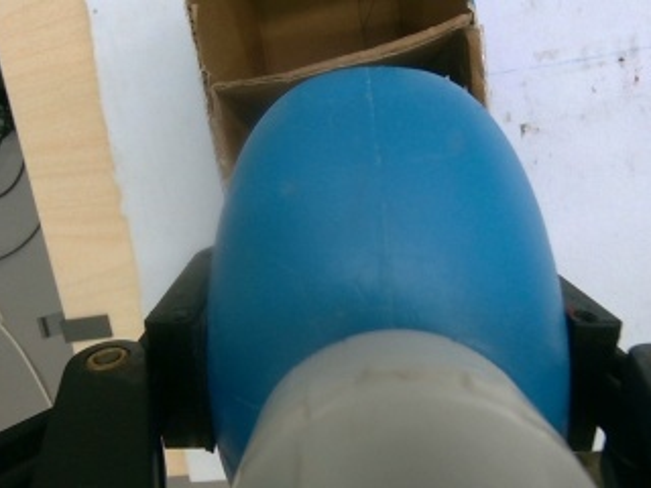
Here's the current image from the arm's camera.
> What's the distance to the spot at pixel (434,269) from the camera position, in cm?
6.9 cm.
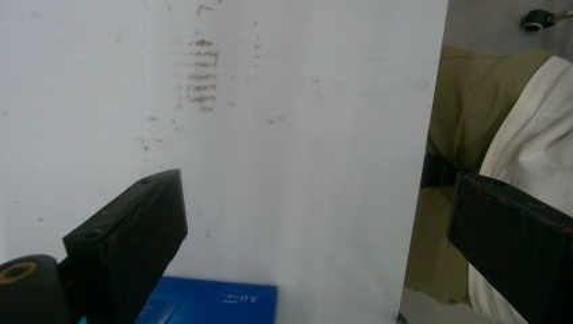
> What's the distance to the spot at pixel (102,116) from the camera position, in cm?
31.3 cm.
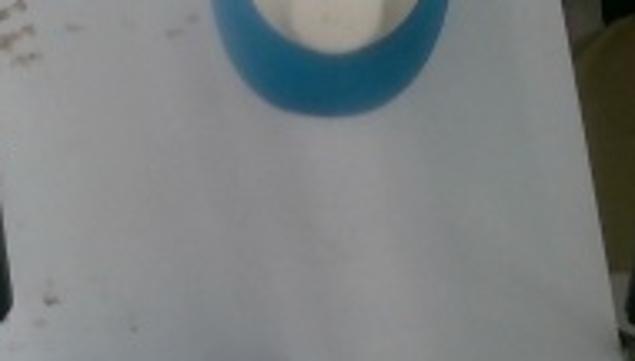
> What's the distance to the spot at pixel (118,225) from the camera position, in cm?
34.4 cm.
